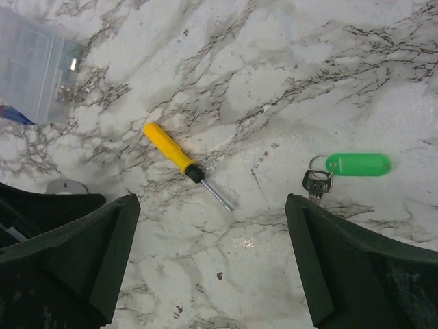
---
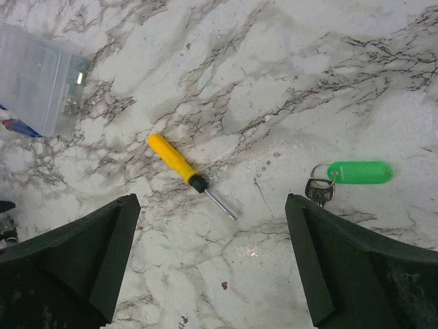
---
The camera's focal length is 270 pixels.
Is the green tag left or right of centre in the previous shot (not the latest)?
right
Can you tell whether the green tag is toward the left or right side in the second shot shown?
right
